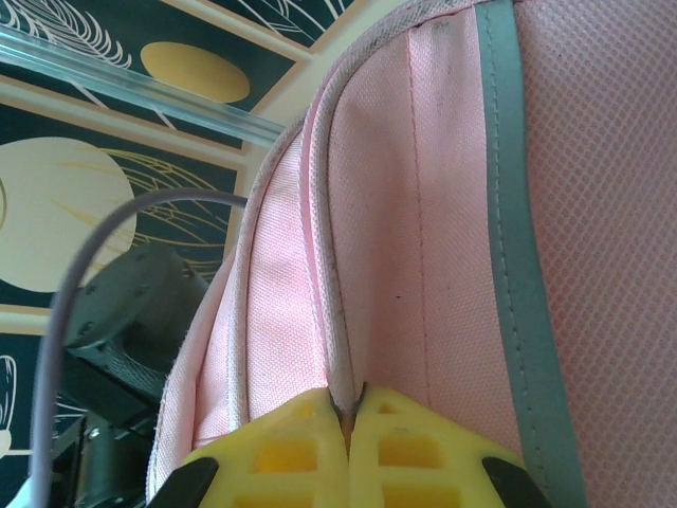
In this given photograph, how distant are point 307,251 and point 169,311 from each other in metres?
0.091

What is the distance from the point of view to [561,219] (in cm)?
9.6

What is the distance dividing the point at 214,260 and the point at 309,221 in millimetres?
738

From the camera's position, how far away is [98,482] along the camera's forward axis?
0.192 m

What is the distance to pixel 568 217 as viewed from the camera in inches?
3.76

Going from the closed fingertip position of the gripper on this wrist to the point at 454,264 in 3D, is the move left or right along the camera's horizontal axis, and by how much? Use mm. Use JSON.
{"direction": "right", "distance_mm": 27}

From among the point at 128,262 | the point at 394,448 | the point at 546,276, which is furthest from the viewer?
the point at 128,262

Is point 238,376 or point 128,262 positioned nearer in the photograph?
point 238,376

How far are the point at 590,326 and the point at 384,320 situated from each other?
0.046 metres

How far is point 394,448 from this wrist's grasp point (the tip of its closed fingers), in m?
0.025

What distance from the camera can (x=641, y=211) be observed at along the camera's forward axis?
0.094 meters

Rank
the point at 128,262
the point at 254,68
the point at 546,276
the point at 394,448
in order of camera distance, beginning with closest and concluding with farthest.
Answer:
the point at 394,448 → the point at 546,276 → the point at 128,262 → the point at 254,68

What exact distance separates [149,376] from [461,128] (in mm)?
147

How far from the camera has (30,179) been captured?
0.662m

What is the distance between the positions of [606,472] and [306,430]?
6.4 centimetres

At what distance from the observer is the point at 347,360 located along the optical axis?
8.9 cm

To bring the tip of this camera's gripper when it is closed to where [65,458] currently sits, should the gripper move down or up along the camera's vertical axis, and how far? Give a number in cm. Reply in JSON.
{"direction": "down", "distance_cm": 6.9}

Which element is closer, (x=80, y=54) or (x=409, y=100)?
(x=409, y=100)

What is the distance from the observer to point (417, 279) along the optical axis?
0.108m

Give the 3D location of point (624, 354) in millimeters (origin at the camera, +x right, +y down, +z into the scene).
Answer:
(61, 20, 88)

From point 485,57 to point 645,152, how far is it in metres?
0.045

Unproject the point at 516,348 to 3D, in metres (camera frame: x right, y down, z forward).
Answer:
(0.037, 0.019, 0.087)

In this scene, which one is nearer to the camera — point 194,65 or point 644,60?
point 644,60

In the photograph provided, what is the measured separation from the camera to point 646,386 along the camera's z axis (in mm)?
86

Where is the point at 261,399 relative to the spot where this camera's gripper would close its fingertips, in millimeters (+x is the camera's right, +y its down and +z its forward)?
(-23, 4, 20)

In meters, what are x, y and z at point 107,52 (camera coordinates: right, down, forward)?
(-0.372, -0.332, 0.666)

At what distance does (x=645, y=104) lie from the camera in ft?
0.317
